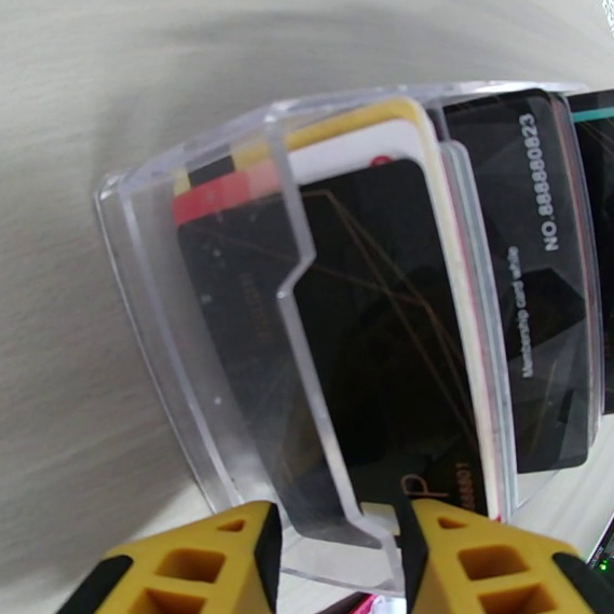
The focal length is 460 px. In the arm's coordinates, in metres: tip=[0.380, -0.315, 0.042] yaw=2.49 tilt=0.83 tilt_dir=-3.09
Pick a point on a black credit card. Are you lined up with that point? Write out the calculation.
Black credit card: at (606, 118)
Where the gripper would land if it went straight down: (335, 532)
Offset right in the picture ≈ 0.055 m
Offset up in the picture ≈ 0.099 m
Picture right, in the arm's axes = (cos(yaw), sin(yaw)) = (cos(2.49), sin(2.49)) = (-0.795, 0.606)
Picture up, in the arm's axes = (-sin(yaw), cos(yaw)) = (-0.606, -0.795)
Move = offset right * picture right + offset up * picture up = 0.055 * (-0.795, 0.606) + 0.099 * (-0.606, -0.795) = (-0.104, -0.045) m
Target = tip + move = (0.380, -0.315) + (-0.104, -0.045) = (0.276, -0.360) m
Length of the move = sqrt((-0.104)^2 + (-0.045)^2) = 0.113 m
Lined up (within 0.02 m)? 0.113 >= 0.02, so no
